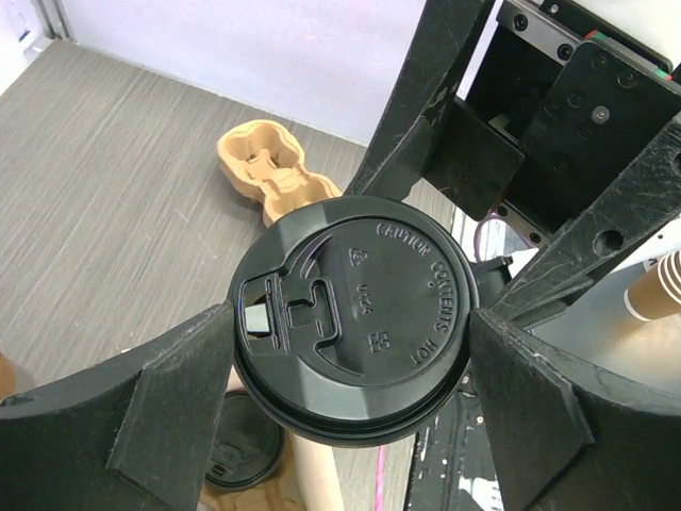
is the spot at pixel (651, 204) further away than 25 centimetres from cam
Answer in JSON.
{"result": false}
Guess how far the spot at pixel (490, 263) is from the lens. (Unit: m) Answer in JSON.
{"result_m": 0.541}
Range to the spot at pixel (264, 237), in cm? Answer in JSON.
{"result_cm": 15.9}
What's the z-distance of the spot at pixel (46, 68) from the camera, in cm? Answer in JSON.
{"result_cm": 73.2}
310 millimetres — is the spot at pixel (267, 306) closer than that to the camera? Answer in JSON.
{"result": true}
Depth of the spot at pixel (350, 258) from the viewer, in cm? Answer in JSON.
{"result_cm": 15.8}
